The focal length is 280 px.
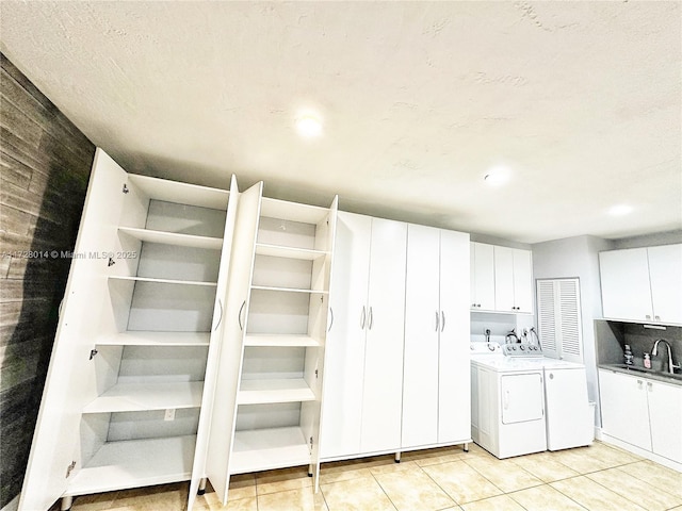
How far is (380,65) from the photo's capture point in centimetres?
117

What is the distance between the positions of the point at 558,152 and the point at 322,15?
165cm

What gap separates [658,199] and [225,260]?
361 cm

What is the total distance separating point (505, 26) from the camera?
0.97 meters

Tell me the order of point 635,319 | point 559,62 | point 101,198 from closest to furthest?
point 559,62
point 101,198
point 635,319

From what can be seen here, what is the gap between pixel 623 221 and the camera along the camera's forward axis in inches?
119

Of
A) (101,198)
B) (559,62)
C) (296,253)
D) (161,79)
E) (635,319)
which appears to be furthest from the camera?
(635,319)

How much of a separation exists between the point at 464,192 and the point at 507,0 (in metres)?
1.67

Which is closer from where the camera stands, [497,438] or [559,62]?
[559,62]

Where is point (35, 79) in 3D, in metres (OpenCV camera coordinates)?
(-1.49, -0.86, 1.35)

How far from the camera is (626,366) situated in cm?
332

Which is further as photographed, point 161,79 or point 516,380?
point 516,380

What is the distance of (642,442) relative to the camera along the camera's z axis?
9.46 ft

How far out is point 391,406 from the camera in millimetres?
2523

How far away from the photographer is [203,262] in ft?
8.37

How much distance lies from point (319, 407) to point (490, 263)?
285 cm

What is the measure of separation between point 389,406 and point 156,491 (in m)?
1.89

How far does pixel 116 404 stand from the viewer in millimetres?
1865

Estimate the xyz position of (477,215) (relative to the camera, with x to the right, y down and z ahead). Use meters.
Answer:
(1.51, -0.44, 3.06)

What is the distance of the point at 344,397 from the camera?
238 cm

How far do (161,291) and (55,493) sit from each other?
1348mm

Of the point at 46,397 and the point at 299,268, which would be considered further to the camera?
the point at 299,268

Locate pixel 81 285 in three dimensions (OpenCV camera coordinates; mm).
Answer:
(-1498, 175, 1603)
